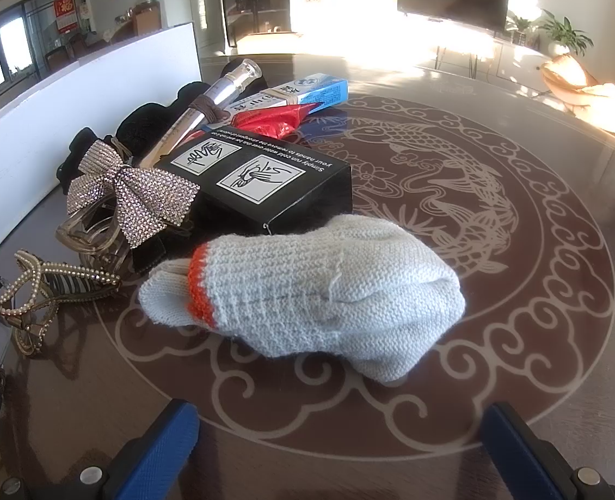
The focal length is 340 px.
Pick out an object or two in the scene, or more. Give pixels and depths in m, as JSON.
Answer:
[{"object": "knit glove", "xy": [311, 295], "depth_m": 0.101}]

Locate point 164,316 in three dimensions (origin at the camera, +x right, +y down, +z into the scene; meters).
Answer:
(-0.056, 0.024, 0.119)

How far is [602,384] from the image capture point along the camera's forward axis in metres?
0.102

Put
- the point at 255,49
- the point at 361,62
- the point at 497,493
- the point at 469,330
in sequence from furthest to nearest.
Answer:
1. the point at 255,49
2. the point at 361,62
3. the point at 469,330
4. the point at 497,493

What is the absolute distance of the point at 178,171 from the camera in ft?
0.547

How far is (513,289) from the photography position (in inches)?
5.73

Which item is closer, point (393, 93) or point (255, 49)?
point (393, 93)

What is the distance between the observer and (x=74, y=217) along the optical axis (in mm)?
140

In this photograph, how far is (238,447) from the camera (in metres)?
0.104

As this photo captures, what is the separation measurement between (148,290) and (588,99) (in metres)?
1.933

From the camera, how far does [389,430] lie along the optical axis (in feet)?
0.344

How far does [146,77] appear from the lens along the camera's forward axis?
0.306 m

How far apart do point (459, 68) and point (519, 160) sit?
257.0cm

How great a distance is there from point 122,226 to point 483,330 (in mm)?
172

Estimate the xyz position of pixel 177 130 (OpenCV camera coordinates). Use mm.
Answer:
(-96, -90, 223)

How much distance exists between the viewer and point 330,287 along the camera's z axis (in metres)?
0.100

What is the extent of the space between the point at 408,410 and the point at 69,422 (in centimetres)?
15.1

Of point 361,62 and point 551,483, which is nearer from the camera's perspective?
point 551,483
